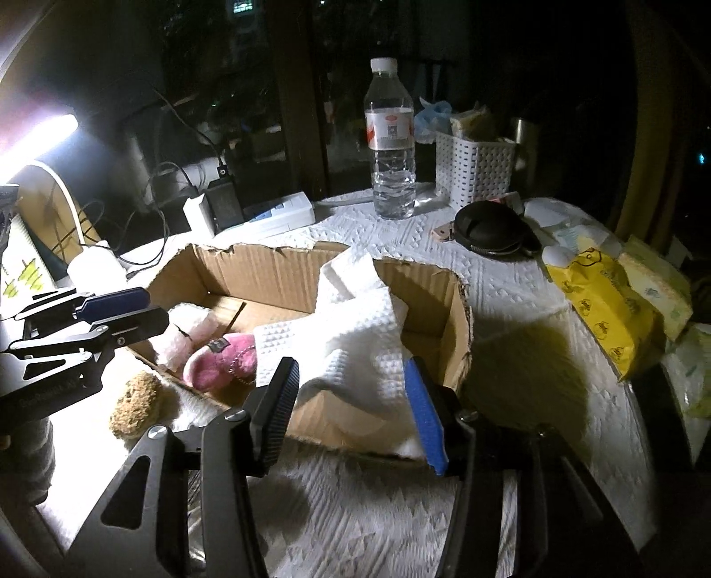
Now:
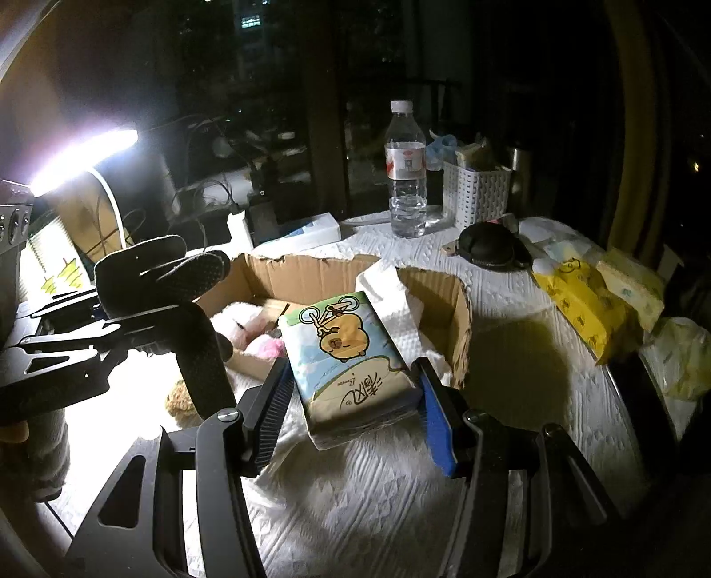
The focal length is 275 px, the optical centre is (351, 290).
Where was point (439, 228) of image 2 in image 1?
[431, 208]
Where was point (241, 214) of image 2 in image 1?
[199, 198]
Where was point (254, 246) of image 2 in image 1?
[215, 233]
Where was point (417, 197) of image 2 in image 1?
[405, 172]
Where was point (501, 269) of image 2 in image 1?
[506, 258]
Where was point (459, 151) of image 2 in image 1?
[454, 119]
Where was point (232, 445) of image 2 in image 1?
on the gripper
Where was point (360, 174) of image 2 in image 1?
[343, 150]
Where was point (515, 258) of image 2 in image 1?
[522, 245]
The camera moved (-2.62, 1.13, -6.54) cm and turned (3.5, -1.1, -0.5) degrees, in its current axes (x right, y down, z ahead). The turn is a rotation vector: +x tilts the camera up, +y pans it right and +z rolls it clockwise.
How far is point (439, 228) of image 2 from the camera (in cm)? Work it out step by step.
Match in image 1: (431, 208)
Lens distortion: small
Corrected for the turn = (431, 208) rotated by (-3.5, 1.1, 0.5) degrees = (436, 226)
Shift in x = 436 - 439 = -3 px, too small to triangulate
Estimated depth ≈ 45.8 cm
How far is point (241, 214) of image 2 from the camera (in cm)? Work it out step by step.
Match in image 1: (199, 198)
Lens distortion: too large to triangulate
Estimated depth ≈ 39.1 cm
